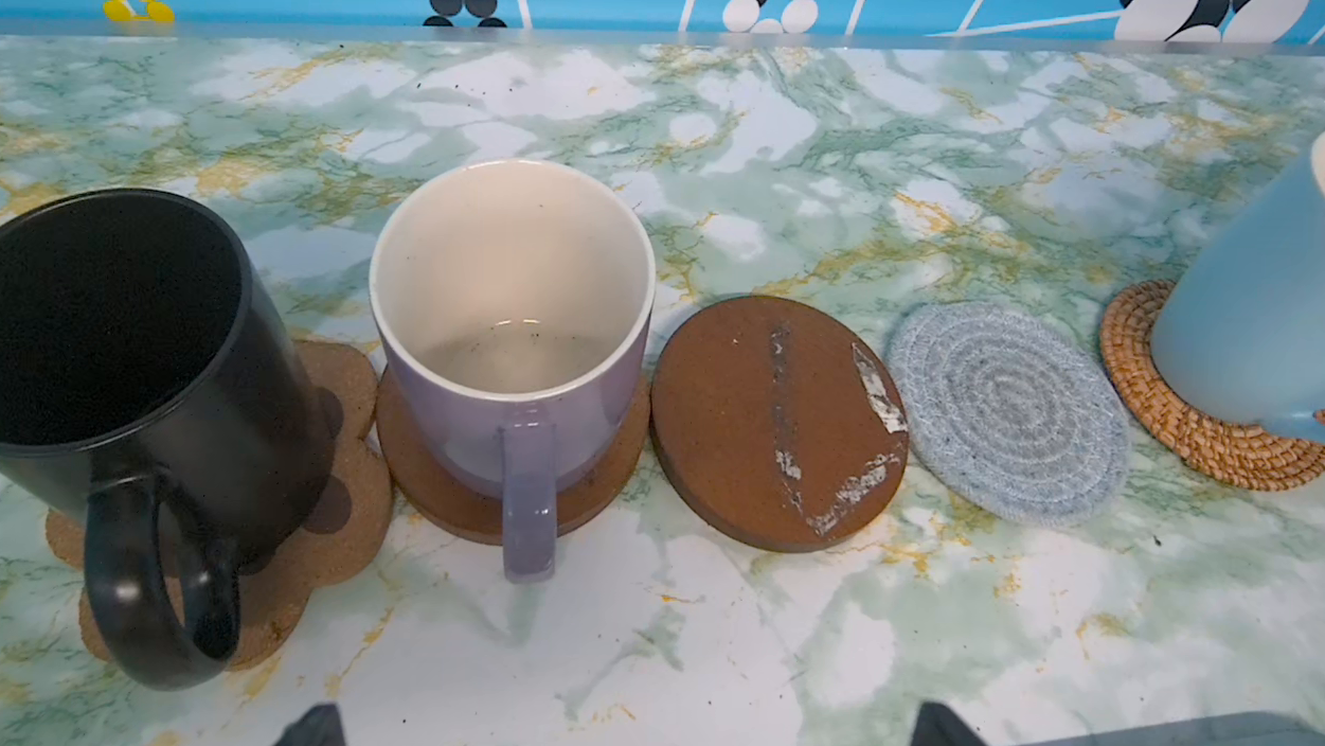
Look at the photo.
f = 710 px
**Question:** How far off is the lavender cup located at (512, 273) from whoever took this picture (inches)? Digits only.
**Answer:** 10.8

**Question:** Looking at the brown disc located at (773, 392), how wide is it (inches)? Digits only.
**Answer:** 4.2

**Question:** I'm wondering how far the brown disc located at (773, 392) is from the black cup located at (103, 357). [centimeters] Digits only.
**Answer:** 24.8

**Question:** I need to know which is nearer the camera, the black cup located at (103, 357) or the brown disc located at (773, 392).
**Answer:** black cup

